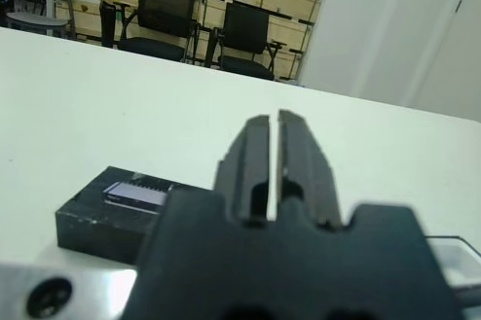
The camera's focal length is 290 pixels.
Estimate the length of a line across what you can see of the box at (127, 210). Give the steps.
Real span ≈ 5.6 cm
Endpoints: (116, 259), (137, 173)
Span in the image = √((137 - 116)² + (259 - 173)²) = 89 px
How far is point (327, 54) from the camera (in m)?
2.877
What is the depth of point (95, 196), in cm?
17.3
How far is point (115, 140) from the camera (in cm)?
29.0
